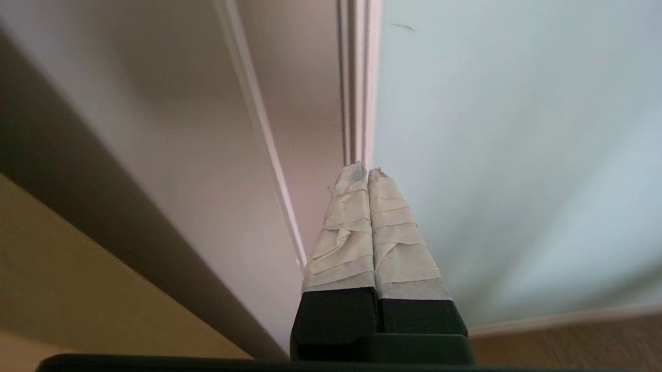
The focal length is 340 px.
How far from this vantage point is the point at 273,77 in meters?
0.262

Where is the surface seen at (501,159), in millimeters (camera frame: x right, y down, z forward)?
(186, -35, 369)

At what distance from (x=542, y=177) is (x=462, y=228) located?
121 millimetres

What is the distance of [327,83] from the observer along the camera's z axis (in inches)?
10.71

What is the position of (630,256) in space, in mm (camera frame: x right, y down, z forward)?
(520, 113, 581)

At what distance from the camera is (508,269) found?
0.592 metres

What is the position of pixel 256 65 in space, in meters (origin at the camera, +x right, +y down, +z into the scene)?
(-0.058, -0.095, 0.253)

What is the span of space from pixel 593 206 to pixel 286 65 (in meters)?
0.456

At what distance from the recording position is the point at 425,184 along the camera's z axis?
392 mm

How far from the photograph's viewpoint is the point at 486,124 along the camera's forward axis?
32.7 centimetres

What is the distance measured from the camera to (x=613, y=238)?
1.730 feet

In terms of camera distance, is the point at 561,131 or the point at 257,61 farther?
the point at 561,131

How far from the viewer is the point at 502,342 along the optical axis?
2.990 feet

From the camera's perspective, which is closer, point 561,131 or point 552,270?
point 561,131

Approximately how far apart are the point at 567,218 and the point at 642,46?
0.277 metres

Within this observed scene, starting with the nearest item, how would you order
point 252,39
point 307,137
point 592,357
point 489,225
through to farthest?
point 252,39
point 307,137
point 489,225
point 592,357

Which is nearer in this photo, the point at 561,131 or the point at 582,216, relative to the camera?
the point at 561,131

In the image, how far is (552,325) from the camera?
3.072ft

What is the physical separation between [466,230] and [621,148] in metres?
0.199

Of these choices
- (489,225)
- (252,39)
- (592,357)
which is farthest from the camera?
(592,357)

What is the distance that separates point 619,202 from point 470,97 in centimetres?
32.1

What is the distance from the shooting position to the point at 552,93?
0.299m

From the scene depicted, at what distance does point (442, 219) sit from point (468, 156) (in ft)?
0.380
